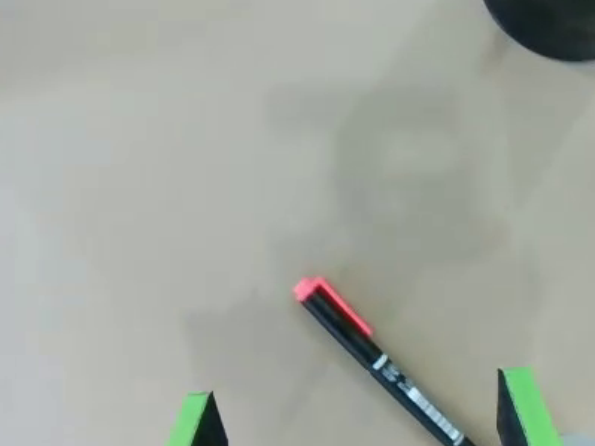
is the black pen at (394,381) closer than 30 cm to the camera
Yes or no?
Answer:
yes
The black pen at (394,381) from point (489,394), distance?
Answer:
4.6 cm
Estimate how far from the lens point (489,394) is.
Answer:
22.7 cm
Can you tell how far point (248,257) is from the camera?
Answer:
24.2 cm
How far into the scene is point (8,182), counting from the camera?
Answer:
26.4 cm
